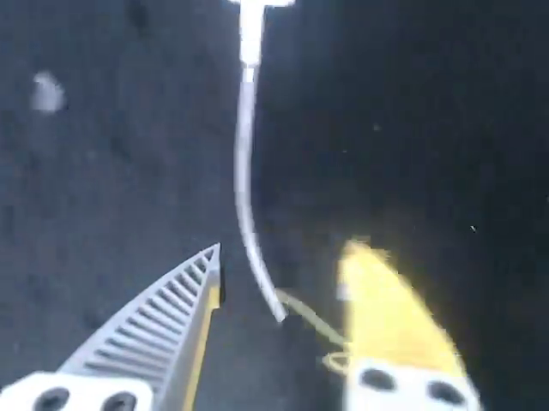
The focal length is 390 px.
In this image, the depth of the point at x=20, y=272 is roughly 155 mm.
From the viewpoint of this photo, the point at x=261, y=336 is 163 mm away.
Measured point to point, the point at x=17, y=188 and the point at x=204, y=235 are 71 mm apart.
